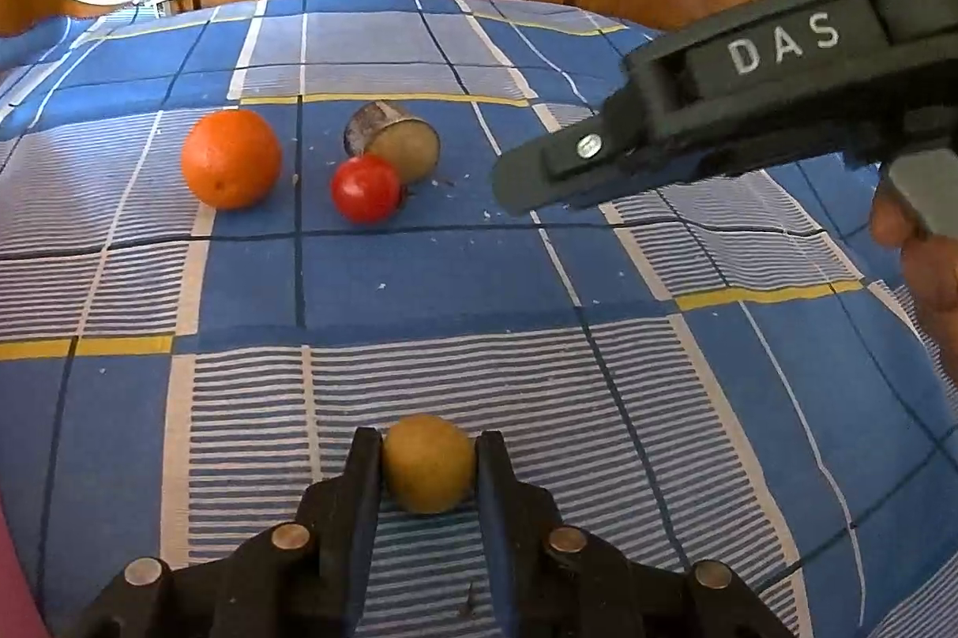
- Confirm or deny: the small glossy red tomato is wider than 1.2 cm. Return JSON.
- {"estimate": true}
- What's the z-distance of the blue checked tablecloth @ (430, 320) from the camera, in centimetres? Return JSON.
- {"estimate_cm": 15.6}
